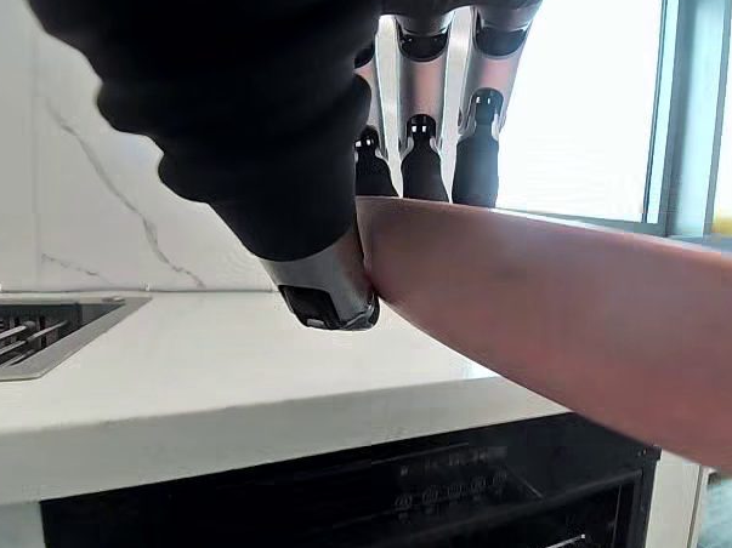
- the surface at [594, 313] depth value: 48 mm
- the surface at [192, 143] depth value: 46 mm
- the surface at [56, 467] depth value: 151 mm
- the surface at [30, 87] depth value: 510 mm
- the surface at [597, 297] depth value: 48 mm
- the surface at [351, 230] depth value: 70 mm
